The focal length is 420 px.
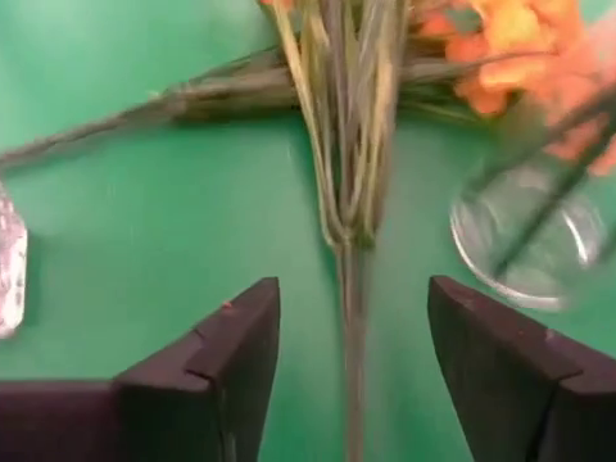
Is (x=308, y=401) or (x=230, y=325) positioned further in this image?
(x=308, y=401)

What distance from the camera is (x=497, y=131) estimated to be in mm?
176

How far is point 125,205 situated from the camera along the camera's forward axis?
164mm

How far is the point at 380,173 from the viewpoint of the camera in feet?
0.519

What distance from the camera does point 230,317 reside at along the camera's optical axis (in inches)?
3.18

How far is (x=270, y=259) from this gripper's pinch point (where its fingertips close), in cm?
5.1

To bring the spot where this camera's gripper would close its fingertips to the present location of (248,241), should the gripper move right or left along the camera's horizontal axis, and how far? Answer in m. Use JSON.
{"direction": "left", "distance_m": 0.034}

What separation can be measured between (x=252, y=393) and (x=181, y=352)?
0.019 m

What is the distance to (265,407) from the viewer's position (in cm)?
9.3

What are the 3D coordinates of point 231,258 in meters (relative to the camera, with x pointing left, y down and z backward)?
(0.028, 0.010, -0.153)

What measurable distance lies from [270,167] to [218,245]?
0.128 ft

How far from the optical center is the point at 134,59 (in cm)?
20.2

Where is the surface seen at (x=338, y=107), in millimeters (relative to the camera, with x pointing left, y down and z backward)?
(-12, -49, -165)

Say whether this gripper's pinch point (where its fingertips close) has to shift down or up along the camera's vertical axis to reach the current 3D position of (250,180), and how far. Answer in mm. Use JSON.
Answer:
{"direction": "up", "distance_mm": 39}

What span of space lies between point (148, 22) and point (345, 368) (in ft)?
0.647

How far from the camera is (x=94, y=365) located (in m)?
0.138

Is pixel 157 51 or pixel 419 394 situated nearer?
pixel 419 394

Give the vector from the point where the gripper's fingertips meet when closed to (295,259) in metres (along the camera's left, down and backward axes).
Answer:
(0.016, -0.008, -0.043)

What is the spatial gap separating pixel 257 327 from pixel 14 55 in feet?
0.706

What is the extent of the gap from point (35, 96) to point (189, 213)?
0.338 ft

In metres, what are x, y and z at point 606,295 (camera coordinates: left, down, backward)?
(-0.105, 0.023, -0.145)

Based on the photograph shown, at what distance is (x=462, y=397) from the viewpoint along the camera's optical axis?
3.44 inches

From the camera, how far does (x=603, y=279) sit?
0.486ft

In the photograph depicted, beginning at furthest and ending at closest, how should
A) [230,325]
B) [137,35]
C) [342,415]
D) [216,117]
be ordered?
[137,35] → [216,117] → [342,415] → [230,325]

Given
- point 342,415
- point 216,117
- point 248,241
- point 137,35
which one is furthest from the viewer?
point 137,35

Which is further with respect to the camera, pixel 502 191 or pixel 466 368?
pixel 502 191

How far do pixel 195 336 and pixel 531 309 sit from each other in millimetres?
120
